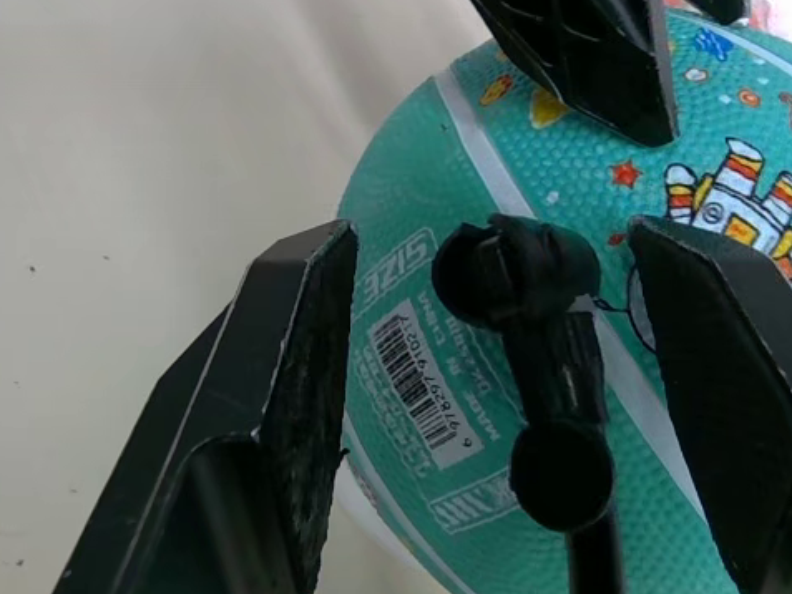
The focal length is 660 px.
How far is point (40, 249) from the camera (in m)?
0.189
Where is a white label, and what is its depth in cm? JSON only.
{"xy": [399, 340], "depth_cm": 11.6}
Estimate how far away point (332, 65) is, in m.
0.315
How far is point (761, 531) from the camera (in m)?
0.065
